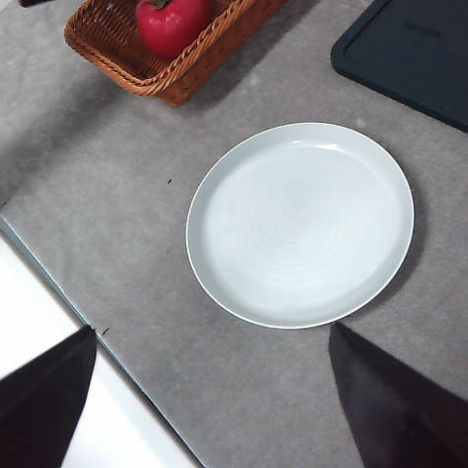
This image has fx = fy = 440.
[request] Gripper pointing at the white plate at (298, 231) with under 5 cm of offset from its axis?
[reply] No
[request] Find the offset of the dark tray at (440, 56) from the fingertip point, expressed in the gripper frame. Give it in cm.
[reply] 19.9 cm to the right, 7.7 cm up and 31.2 cm forward, gripper frame.
[request] Give me the in-plane correction for aiming the gripper at the tomato. Give it in cm.
[reply] 4.3 cm to the left and 10.7 cm up, then it's aligned.
